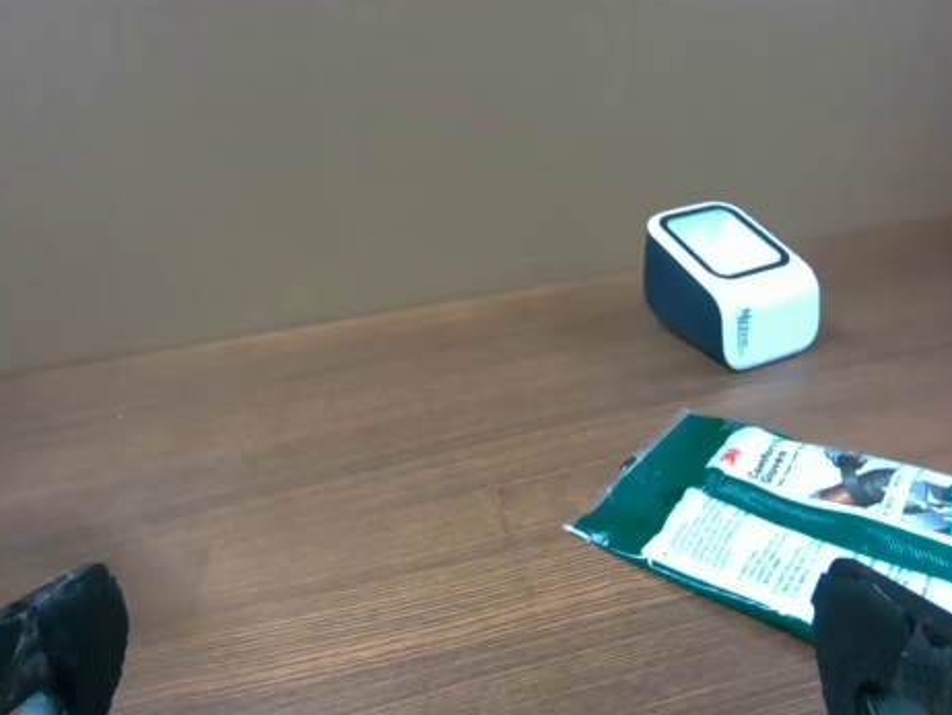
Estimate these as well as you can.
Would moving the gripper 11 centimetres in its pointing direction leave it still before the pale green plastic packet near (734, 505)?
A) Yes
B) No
A
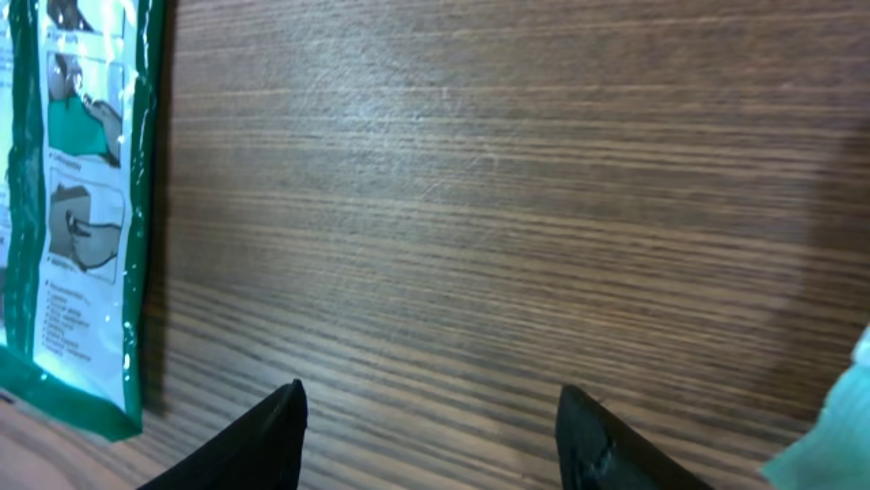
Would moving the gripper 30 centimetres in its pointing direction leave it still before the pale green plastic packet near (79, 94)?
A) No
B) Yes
A
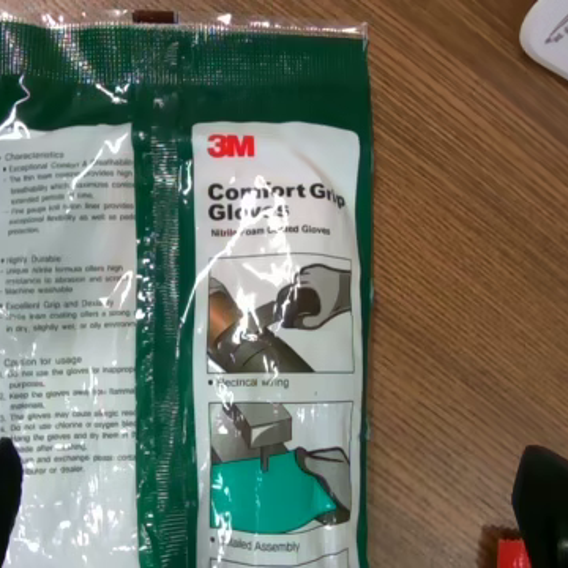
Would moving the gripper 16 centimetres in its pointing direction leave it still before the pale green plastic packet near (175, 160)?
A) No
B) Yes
A
